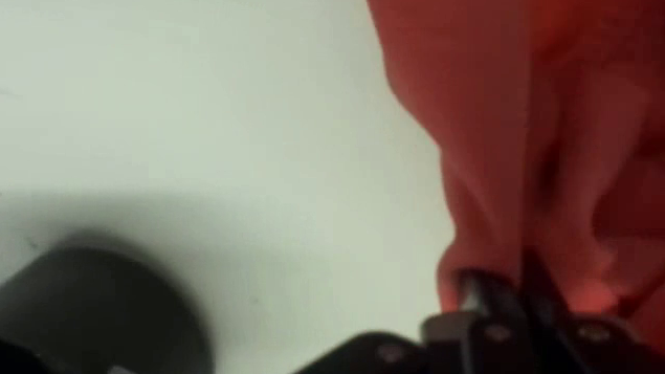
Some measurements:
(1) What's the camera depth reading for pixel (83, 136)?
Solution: 34.0 centimeters
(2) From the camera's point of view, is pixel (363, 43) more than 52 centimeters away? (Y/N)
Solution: N
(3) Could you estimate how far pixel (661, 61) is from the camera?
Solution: 24.9 centimeters
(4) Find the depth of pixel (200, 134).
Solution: 32.7 centimeters
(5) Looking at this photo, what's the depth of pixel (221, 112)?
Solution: 32.1 centimeters
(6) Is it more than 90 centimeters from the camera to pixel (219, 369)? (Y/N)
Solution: N
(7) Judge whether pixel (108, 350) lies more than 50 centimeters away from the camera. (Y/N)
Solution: N
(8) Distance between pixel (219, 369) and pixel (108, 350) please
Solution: 8.8 centimeters
